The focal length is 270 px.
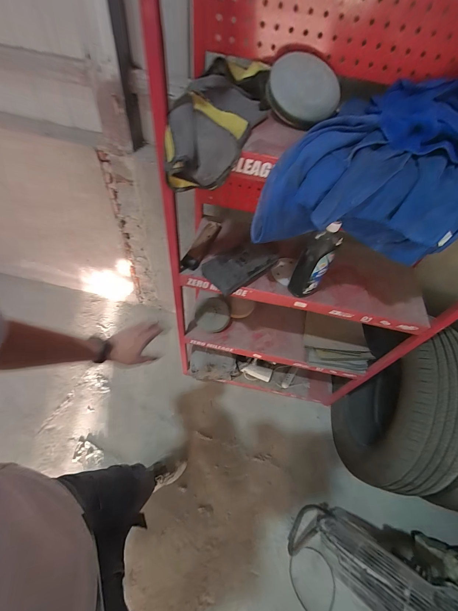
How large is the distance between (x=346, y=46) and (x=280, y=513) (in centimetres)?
148.9

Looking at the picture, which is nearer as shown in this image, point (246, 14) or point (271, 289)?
point (246, 14)

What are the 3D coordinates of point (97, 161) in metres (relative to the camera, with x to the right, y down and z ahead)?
(-0.461, -0.502, 0.931)

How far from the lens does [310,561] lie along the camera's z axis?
1.006m

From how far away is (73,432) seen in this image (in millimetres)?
1188

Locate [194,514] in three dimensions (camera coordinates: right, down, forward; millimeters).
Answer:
(-141, 843, 1077)

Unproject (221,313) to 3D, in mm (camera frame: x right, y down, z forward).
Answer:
(-31, 33, 1059)

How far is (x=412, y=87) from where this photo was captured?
545 millimetres

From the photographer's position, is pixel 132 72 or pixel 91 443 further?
pixel 91 443

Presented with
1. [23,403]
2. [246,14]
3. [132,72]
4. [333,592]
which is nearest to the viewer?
[246,14]

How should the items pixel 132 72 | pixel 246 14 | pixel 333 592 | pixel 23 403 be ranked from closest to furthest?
pixel 246 14 → pixel 132 72 → pixel 333 592 → pixel 23 403

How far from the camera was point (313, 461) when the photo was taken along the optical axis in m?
1.203

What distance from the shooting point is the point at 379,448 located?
34.37 inches

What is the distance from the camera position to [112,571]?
1.400ft

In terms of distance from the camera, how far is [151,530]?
1031 millimetres

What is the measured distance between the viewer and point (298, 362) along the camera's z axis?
41.82 inches

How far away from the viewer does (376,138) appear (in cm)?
48.6

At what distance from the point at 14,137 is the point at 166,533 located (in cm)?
153.9

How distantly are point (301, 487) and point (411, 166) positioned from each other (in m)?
1.223

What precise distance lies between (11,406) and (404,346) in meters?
1.604

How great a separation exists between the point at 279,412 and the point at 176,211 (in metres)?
1.067

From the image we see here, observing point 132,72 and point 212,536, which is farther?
point 212,536

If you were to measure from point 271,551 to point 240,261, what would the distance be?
3.638 feet
